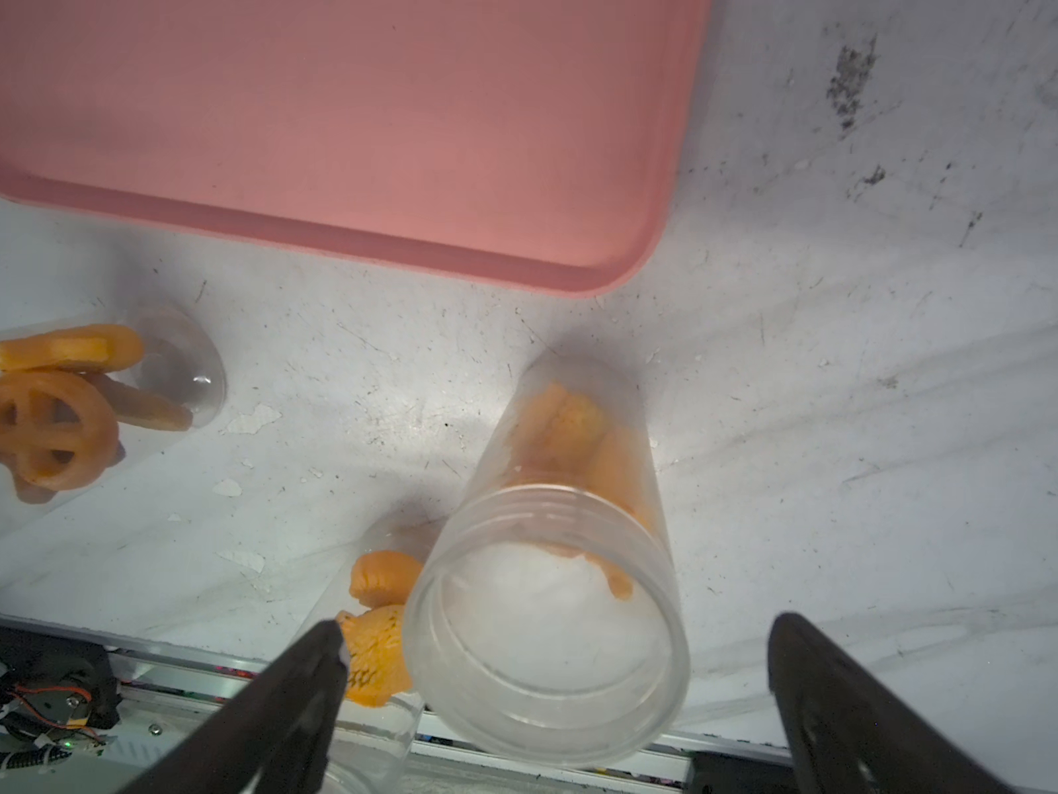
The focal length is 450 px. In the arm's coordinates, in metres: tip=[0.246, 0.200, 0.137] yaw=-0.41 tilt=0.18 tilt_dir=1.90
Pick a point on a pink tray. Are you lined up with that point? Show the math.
Pink tray: at (444, 136)
Going straight down, the gripper lands at: (589, 412)
Offset right in the image: about -0.060 m
Offset up in the image: about 0.109 m
Image right, in the arm's axes = (cos(yaw), sin(yaw)) = (cos(-0.41), sin(-0.41)) = (0.917, -0.399)
Image up, in the arm's axes = (-sin(yaw), cos(yaw)) = (0.399, 0.917)
Move = offset right * image right + offset up * image up = -0.060 * (0.917, -0.399) + 0.109 * (0.399, 0.917) = (-0.012, 0.124) m
Target = tip + move = (0.246, 0.200) + (-0.012, 0.124) = (0.234, 0.324) m
Length of the move = sqrt((-0.012)^2 + 0.124^2) = 0.125 m
Lined up (within 0.02 m)? 0.125 >= 0.02, so no
